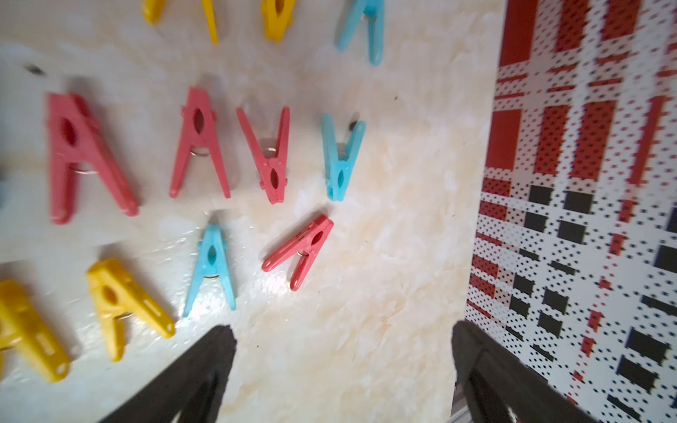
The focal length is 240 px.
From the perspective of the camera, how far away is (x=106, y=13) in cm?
10.9

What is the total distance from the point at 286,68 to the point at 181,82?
59mm

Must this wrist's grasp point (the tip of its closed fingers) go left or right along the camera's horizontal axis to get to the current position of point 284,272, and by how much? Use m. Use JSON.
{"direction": "left", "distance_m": 0.042}

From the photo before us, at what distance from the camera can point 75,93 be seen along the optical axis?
11.0cm

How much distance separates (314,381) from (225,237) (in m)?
0.152

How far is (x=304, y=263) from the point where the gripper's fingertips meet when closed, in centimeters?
8.5

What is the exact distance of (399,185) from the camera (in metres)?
0.208

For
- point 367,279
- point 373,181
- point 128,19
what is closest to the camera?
point 128,19

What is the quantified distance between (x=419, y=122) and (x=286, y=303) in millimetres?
176

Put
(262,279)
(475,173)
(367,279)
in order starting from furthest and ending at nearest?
1. (475,173)
2. (367,279)
3. (262,279)

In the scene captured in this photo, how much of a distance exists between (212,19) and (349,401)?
12.18 inches

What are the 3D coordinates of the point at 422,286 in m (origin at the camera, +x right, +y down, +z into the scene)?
(0.088, 0.078, 0.253)

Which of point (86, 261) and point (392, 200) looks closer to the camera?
point (86, 261)

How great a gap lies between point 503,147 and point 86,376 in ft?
1.401

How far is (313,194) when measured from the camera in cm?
17.5

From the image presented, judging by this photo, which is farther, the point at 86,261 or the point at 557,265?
the point at 557,265

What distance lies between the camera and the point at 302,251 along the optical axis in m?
0.180

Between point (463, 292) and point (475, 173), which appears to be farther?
point (463, 292)

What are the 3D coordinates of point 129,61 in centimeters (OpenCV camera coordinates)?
(-10.3, -6.7, 11.6)

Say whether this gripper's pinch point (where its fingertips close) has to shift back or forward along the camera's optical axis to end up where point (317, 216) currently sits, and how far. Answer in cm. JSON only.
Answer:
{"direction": "forward", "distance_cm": 8.6}

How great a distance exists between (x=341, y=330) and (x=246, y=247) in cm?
11.6

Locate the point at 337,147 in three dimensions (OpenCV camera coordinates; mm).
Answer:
(-1, -42, 175)

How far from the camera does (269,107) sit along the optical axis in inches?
5.84

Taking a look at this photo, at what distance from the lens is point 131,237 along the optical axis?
0.436 ft

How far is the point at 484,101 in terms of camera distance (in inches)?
9.08

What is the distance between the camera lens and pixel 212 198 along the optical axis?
0.146 metres

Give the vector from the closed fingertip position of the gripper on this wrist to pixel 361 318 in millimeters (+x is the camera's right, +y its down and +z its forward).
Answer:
(20, 46, 129)
